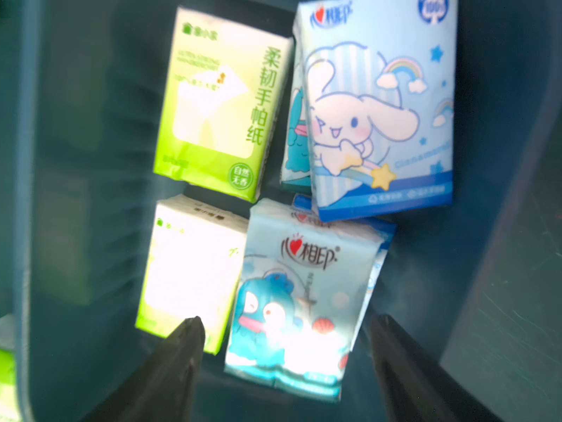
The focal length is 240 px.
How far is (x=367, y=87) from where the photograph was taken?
0.277ft

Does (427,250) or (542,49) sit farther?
(427,250)

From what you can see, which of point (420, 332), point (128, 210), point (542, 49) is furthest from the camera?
point (128, 210)

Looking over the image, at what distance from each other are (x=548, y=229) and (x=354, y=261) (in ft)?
0.452

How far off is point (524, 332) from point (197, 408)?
0.209m

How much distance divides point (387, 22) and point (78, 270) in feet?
0.512

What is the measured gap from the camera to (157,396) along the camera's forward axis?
68 millimetres

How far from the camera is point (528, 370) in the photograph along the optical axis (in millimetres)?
162

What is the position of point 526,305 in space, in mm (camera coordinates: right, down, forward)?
(156, 56, 152)

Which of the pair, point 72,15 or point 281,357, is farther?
point 281,357

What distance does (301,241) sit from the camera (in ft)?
0.317

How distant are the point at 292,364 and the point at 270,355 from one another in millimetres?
10

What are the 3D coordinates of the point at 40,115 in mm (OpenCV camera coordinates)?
(-80, -30, 77)

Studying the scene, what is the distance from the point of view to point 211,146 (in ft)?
0.368

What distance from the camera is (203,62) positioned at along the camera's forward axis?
0.104m

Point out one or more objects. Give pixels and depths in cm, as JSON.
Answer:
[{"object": "rabbit-print packet", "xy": [378, 109], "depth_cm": 8.6}, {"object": "penguin-print packet", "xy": [301, 292], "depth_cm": 10.0}]

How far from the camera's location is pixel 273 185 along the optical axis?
14.2 centimetres

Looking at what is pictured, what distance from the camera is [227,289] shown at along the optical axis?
131 mm
